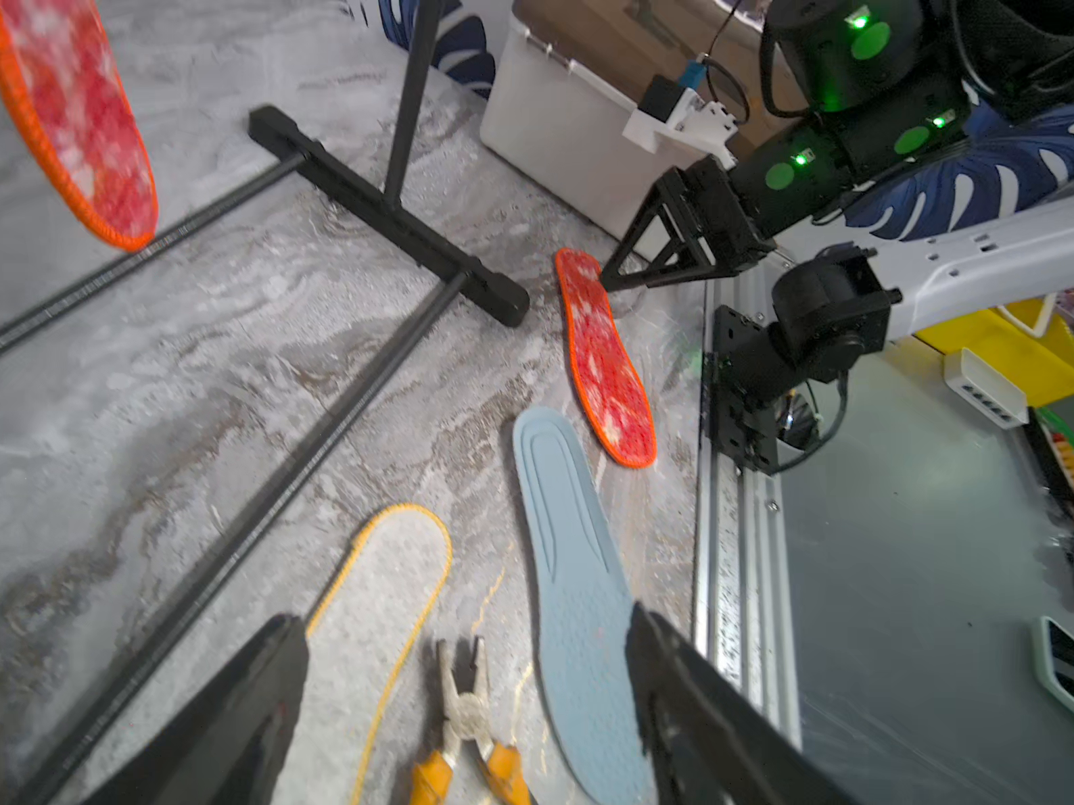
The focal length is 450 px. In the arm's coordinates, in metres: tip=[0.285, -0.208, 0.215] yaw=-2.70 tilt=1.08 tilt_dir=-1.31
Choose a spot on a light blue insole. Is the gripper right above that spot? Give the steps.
Light blue insole: pixel (575, 583)
Spot straight below the gripper: (356, 679)
Offset right in the image ≈ 0.147 m
Offset up in the image ≈ 0.056 m
Image right, in the arm's axes = (cos(yaw), sin(yaw)) = (cos(-2.70), sin(-2.70)) = (-0.904, -0.427)
Image up, in the arm's axes = (-sin(yaw), cos(yaw)) = (0.427, -0.904)
Move = offset right × image right + offset up × image up = 0.147 × (-0.904, -0.427) + 0.056 × (0.427, -0.904) = (-0.109, -0.113) m
Goal = tip + move = (0.285, -0.208) + (-0.109, -0.113) = (0.176, -0.321) m
Distance to move = √((-0.109)² + (-0.113)²) = 0.157 m
Lined up (within 0.02 m)? 0.157 ≥ 0.02, so no
